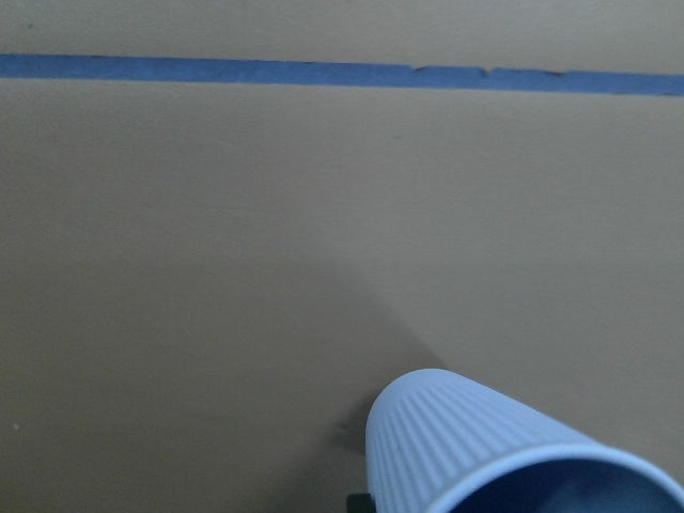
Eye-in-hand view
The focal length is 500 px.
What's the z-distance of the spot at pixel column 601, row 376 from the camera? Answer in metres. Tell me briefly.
Looks like 0.241 metres.

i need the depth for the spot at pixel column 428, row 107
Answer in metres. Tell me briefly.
It's about 0.223 metres away.

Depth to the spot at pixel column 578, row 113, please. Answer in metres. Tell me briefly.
That's 0.229 metres.

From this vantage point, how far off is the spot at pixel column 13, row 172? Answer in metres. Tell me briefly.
That's 0.211 metres.

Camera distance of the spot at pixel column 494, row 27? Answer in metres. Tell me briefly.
0.222 metres, roughly.

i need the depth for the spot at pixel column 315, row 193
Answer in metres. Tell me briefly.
About 0.222 metres from the camera.

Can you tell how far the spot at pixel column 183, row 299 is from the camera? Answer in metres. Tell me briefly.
About 0.221 metres.

